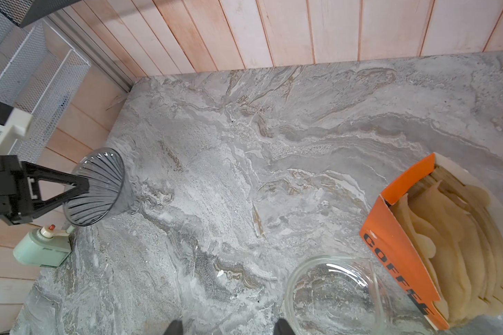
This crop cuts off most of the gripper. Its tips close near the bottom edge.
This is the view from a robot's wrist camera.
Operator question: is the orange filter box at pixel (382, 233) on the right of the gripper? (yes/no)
Yes
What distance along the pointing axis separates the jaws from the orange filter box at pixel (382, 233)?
About 11.9 centimetres
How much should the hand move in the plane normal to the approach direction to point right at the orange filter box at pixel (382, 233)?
Right 14.9 centimetres, down 3.8 centimetres
